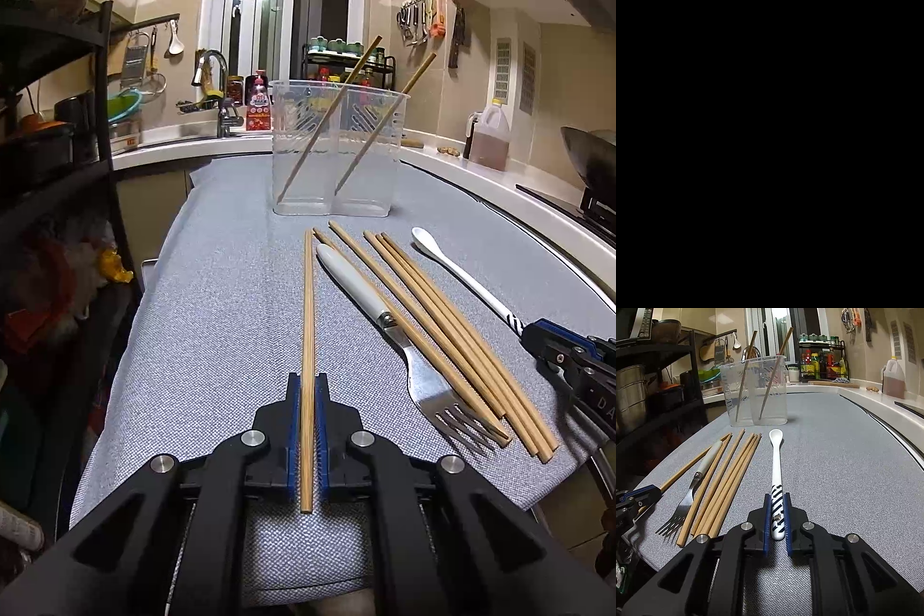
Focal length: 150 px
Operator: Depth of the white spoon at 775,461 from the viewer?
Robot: 18.7 centimeters
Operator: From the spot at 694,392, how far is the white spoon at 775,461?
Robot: 102.0 centimeters
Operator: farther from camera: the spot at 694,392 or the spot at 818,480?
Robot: the spot at 694,392
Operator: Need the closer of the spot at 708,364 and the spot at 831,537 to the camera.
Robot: the spot at 831,537
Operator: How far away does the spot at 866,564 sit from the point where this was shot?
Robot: 4.4 centimeters
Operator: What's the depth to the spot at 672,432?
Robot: 67.5 centimeters
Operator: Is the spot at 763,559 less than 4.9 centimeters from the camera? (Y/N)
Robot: N
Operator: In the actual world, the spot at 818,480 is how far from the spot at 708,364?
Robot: 159.9 centimeters
